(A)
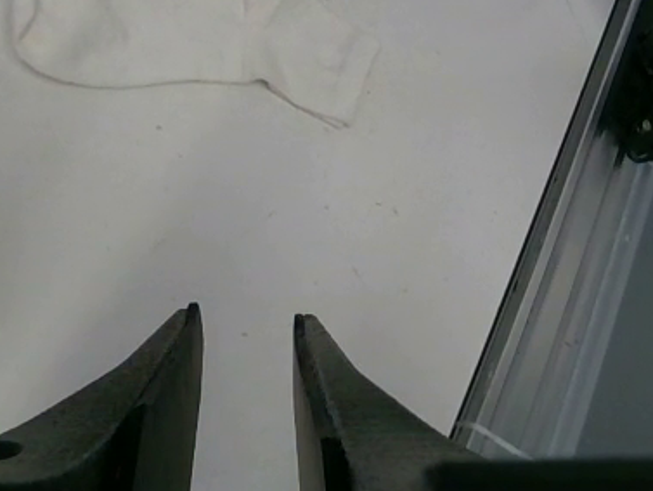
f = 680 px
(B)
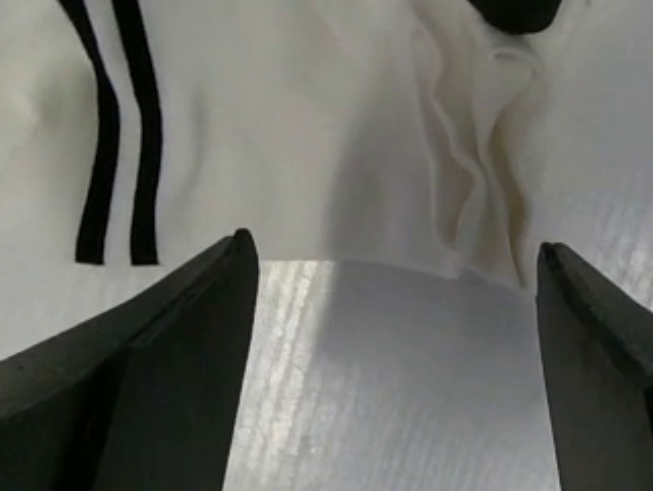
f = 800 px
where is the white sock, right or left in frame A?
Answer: left
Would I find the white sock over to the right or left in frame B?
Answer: left
